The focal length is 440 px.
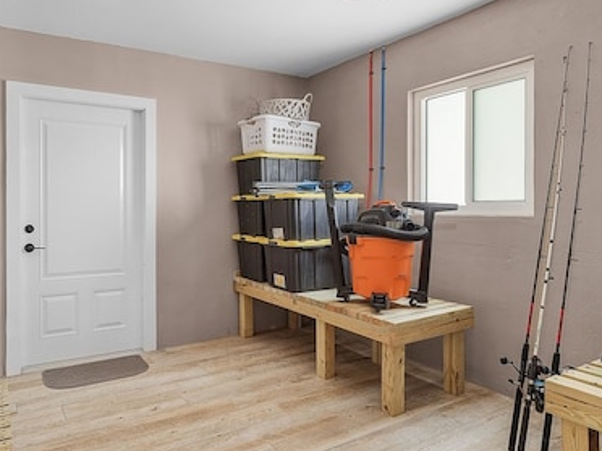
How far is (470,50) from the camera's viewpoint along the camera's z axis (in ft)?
9.62

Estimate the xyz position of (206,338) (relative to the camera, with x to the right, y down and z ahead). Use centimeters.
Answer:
(-83, 97, 370)

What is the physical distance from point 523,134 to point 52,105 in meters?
3.16

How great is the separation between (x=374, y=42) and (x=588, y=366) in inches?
98.7

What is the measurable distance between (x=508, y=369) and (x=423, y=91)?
6.23ft

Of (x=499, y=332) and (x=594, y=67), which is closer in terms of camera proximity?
(x=594, y=67)

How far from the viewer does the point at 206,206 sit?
3.72 metres

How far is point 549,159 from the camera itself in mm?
2619

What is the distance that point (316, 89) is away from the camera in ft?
13.6

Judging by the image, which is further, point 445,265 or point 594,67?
point 445,265

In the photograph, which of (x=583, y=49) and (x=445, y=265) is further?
(x=445, y=265)

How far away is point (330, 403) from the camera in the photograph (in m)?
2.62

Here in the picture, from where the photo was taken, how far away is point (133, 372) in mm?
2992

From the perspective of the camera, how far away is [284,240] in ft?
10.8

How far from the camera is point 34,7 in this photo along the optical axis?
2.53 m

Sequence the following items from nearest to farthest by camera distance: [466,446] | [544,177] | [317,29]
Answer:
[466,446] < [544,177] < [317,29]

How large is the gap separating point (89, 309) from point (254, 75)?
2.46 m

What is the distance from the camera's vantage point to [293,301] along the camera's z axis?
3.16 metres

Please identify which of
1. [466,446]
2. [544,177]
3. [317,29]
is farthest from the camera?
[317,29]

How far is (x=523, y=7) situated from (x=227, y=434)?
2854 mm

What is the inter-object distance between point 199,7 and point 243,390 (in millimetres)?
2405

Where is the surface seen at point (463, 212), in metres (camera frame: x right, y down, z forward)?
(1.05, -0.09, 3.07)

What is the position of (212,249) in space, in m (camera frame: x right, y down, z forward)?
(-0.79, 0.21, 3.77)
